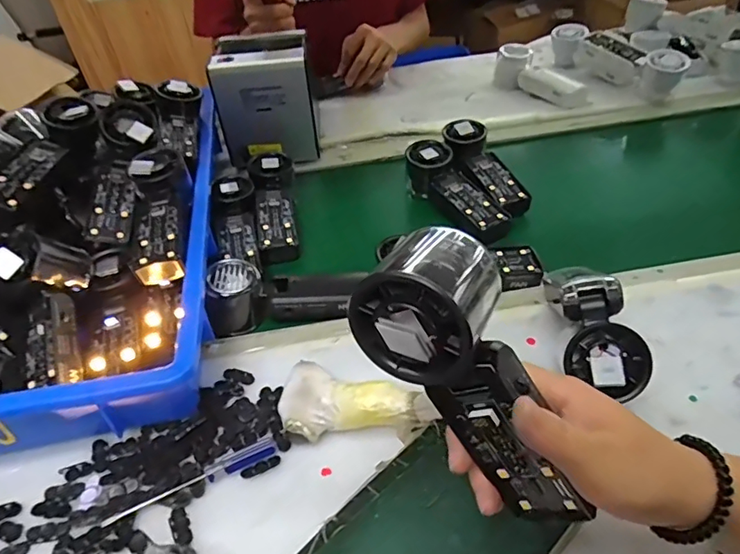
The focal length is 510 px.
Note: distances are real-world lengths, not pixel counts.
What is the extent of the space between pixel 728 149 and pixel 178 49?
187.8 cm

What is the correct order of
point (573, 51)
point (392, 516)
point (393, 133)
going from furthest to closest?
point (573, 51) > point (393, 133) > point (392, 516)

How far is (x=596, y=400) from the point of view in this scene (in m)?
0.255

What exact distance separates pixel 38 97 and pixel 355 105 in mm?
956

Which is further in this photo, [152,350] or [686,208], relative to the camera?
[686,208]

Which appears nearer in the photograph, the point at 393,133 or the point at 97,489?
the point at 97,489

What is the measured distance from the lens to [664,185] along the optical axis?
0.962m

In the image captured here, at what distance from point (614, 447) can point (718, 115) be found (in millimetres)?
799

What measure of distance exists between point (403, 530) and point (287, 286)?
10.12 inches

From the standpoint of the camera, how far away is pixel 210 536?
0.349 meters

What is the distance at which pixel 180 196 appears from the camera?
527 mm

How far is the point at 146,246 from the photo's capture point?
0.474m

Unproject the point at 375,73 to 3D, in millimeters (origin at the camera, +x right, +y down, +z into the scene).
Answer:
(9, -348, 874)

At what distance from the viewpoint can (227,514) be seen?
1.179 feet

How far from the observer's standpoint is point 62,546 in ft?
1.152

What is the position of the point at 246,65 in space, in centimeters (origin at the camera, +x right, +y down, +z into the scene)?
(-15.7, -26.9, 64.8)

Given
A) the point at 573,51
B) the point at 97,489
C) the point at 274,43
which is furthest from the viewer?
the point at 573,51

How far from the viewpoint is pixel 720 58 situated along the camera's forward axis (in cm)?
83.1

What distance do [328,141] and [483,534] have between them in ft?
2.025

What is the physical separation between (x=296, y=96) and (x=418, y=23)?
54.6 cm

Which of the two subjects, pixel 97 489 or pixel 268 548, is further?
pixel 97 489

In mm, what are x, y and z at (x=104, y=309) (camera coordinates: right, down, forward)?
(-247, 31, 475)

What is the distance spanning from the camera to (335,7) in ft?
3.424
